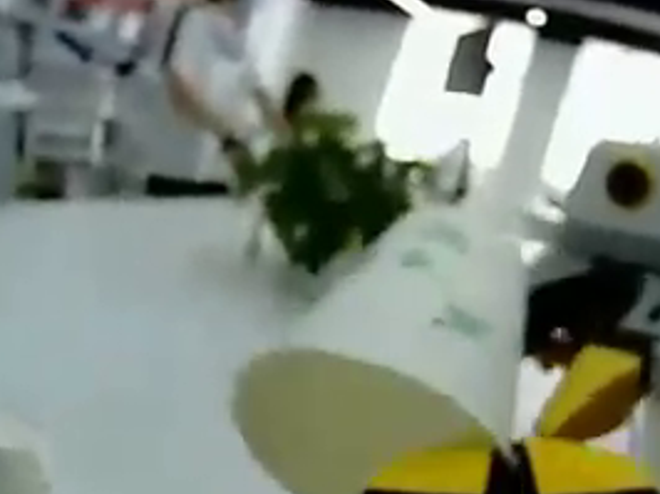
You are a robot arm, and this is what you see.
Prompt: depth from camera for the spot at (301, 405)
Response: ~0.114 metres.

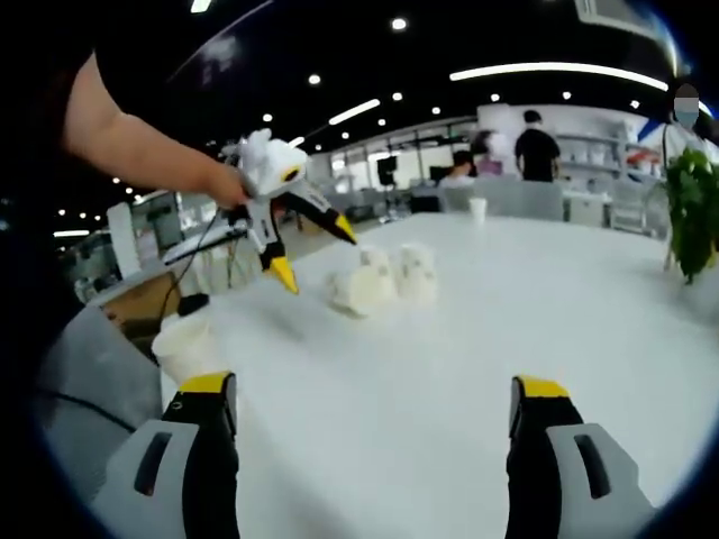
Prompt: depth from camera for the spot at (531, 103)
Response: ~2.911 metres.

